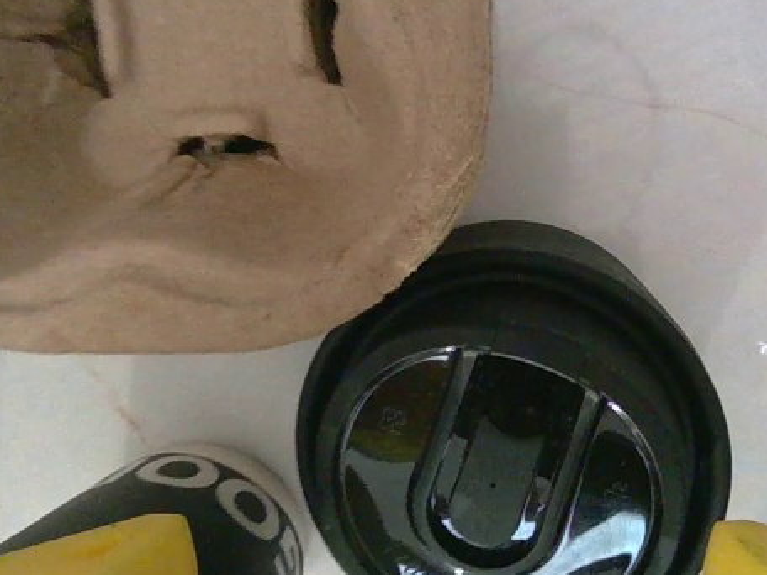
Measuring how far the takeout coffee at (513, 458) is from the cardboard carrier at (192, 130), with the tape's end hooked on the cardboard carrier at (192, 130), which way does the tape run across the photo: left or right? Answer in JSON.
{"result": "right"}
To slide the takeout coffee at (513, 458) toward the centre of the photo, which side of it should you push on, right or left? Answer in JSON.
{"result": "right"}
